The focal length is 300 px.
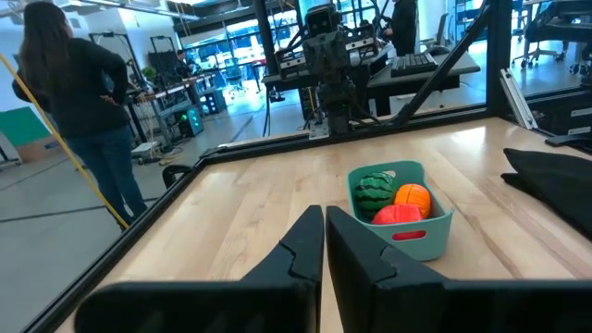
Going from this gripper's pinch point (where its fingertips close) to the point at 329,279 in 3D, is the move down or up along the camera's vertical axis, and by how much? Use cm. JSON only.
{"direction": "down", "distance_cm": 10.1}

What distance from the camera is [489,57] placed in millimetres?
663

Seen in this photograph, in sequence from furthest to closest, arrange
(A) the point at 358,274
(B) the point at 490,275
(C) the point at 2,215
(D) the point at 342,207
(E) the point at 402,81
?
(C) the point at 2,215 → (E) the point at 402,81 → (D) the point at 342,207 → (B) the point at 490,275 → (A) the point at 358,274

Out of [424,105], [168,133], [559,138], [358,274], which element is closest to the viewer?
[358,274]

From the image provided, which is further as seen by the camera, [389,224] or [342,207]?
[342,207]

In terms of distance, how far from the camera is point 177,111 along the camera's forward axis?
4.39 m

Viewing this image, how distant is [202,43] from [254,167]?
15.061 feet

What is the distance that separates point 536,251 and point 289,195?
350mm

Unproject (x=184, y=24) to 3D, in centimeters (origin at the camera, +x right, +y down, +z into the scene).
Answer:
(-180.4, -229.5, 470.9)

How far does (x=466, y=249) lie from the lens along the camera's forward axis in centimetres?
32.5

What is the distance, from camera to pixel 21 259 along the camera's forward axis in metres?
2.35

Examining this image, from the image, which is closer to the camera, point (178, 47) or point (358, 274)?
point (358, 274)

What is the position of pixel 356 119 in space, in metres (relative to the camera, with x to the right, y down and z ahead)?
(0.144, -0.123, 0.741)

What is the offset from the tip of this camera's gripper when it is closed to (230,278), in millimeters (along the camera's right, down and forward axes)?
(-93, 116, 258)

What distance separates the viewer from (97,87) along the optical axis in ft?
6.03

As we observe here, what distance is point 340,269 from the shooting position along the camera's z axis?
0.09 meters

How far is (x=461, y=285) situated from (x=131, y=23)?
5547 millimetres

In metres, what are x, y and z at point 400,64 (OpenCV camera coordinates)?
(0.398, -0.407, 1.156)

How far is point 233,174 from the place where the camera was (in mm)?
692

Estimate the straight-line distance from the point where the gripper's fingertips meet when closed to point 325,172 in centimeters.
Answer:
49.2

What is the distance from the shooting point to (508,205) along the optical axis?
0.38m

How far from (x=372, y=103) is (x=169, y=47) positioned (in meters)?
4.59

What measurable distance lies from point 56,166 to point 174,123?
2273 millimetres

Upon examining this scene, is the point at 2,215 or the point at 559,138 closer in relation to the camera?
the point at 559,138

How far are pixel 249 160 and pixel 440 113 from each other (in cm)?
49.6

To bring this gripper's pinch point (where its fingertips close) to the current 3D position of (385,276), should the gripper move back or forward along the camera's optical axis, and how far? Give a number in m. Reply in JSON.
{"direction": "back", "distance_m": 0.049}

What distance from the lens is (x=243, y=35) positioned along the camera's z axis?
179.10 inches
